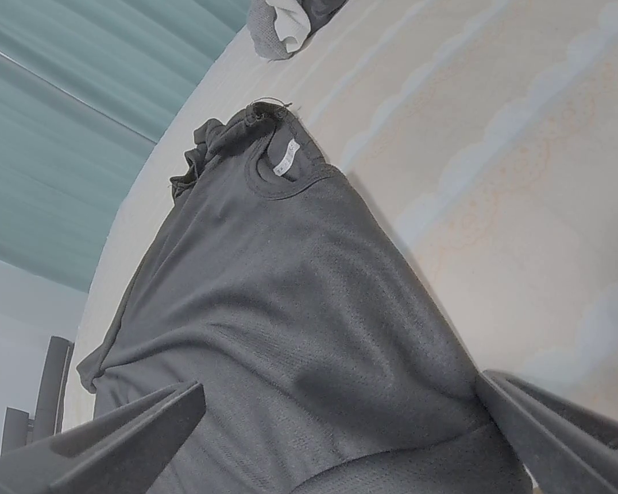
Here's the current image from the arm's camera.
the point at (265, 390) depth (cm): 14.7
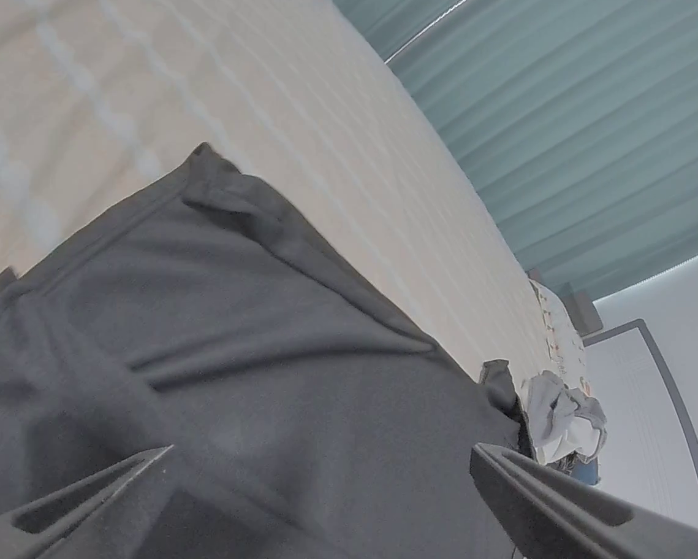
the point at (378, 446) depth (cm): 21.2
